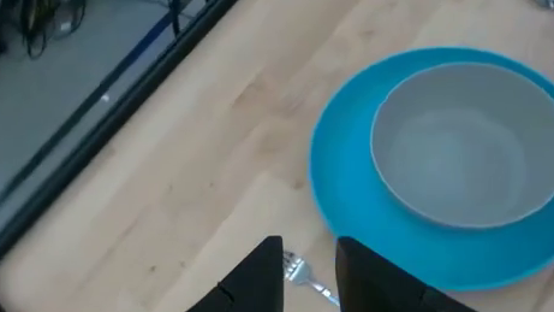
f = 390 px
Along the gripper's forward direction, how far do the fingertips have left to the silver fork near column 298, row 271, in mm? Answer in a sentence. Looking down the gripper's axis, the fingertips are behind the silver fork near column 298, row 271 by 233 millimeters.
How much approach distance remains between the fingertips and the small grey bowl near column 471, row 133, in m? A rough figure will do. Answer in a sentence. The remaining forward travel before the fingers are even with the small grey bowl near column 471, row 133 is 0.28 meters.
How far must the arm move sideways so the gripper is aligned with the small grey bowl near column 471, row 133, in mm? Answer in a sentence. With respect to the gripper tips, the lateral displacement of the small grey bowl near column 471, row 133 is 182 millimeters to the right.
